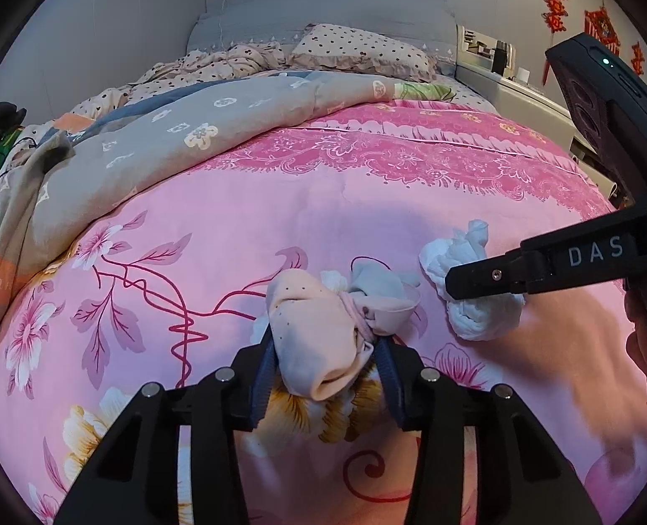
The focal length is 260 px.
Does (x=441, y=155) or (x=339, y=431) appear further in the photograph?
(x=441, y=155)

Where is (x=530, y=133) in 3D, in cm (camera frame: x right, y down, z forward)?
(45.0, -28.2, 36.9)

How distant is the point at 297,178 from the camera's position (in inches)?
9.21

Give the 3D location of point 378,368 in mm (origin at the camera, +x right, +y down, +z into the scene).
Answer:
(23, 45, 100)

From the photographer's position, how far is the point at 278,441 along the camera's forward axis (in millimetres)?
96

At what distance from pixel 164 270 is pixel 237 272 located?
0.059 metres

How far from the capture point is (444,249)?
0.498 ft

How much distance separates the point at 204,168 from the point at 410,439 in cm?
30.9

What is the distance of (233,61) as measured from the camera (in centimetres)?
95.9

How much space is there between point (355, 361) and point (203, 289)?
107 mm

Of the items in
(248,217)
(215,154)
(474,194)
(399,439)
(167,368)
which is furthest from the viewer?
(215,154)

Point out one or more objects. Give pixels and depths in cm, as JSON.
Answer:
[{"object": "dotted pillow", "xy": [352, 47], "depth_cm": 99.2}, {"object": "grey quilt", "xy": [181, 139], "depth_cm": 25.7}, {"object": "pink flowered bedspread", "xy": [244, 223], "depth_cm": 19.3}]

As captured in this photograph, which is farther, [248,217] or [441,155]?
[441,155]

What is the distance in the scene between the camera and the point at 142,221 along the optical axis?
0.198 m

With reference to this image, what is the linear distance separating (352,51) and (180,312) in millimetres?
1429

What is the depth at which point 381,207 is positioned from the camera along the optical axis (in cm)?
20.2

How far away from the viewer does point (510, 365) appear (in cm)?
11.4

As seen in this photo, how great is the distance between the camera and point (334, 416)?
10.2 centimetres
